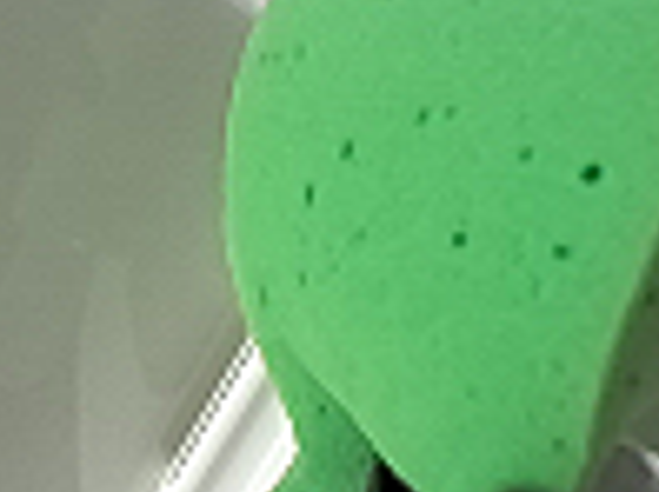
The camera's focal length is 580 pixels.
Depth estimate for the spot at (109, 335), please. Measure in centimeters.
Approximately 25.4 centimeters.

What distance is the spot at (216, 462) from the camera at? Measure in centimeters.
It's 27.8 centimeters away.

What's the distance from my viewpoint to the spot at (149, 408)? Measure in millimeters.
It's about 278 millimeters away.

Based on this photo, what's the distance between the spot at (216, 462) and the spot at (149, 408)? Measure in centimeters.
roughly 4.0 centimeters

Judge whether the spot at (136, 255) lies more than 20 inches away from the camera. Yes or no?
no

